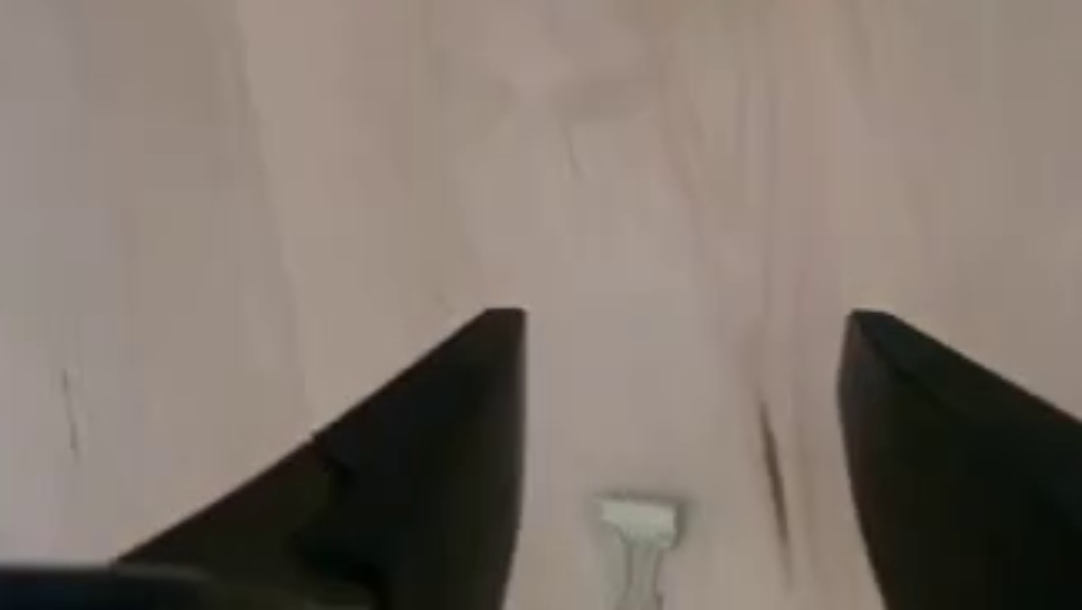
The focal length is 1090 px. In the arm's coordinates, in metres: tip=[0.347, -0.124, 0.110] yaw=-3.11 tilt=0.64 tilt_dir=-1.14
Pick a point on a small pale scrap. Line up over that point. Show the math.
Small pale scrap: pixel (641, 547)
Where the gripper would land: (800, 404)
Error right in the image ≈ -0.034 m
Error up in the image ≈ -0.029 m
Image right, in the arm's axes = (cos(yaw), sin(yaw)) = (cos(-3.11), sin(-3.11)) = (-1.000, -0.032)
Image up, in the arm's axes = (-sin(yaw), cos(yaw)) = (0.032, -1.000)
Move = error right · image right + error up · image up = -0.034 · (-1.000, -0.032) + (-0.029) · (0.032, -1.000) = (0.033, 0.030) m
Goal = tip + move = (0.347, -0.124) + (0.033, 0.030) = (0.380, -0.094) m
Distance to move = √(0.033² + 0.030²) = 0.045 m
Lined up before moving (within 0.02 m)? 0.045 ≥ 0.02, so no
